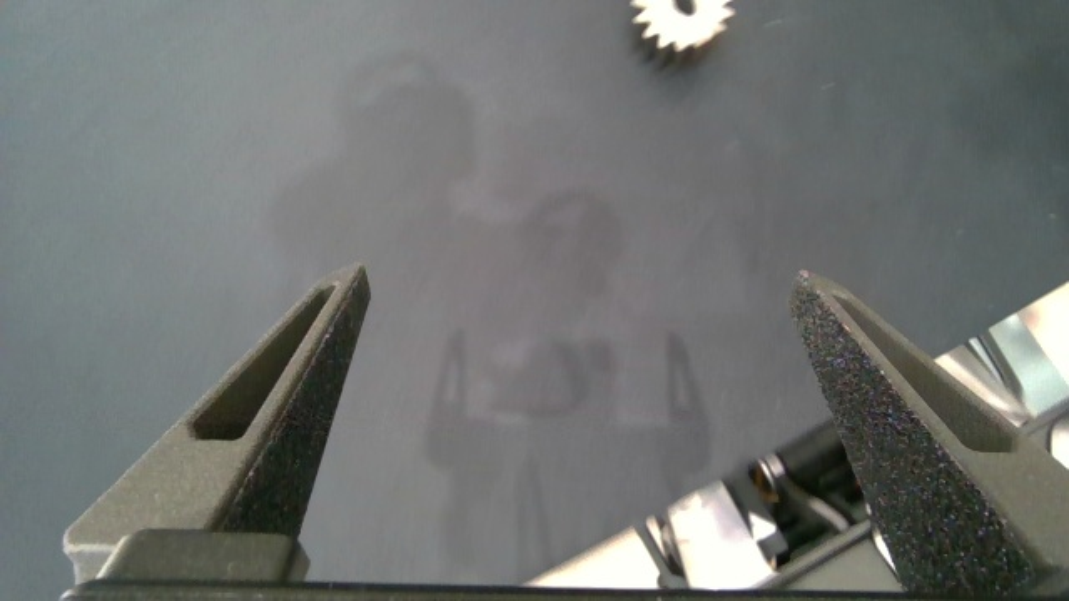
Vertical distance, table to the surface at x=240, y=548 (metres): 0.204
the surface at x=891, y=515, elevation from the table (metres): 0.176
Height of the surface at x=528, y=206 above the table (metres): 0.000
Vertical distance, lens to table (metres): 0.266
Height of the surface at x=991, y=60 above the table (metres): 0.000
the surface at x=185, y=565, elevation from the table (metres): 0.206
